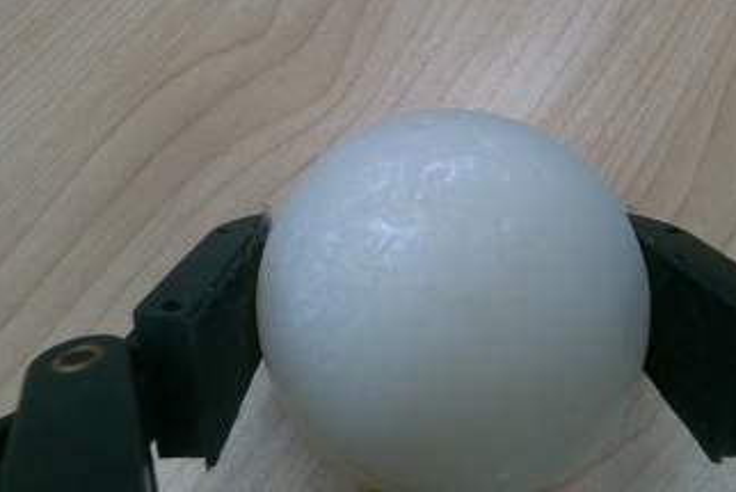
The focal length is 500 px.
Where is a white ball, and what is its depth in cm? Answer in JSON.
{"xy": [453, 303], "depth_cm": 6.8}
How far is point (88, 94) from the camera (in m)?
0.130
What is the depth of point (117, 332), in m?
0.115
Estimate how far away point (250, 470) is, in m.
0.107
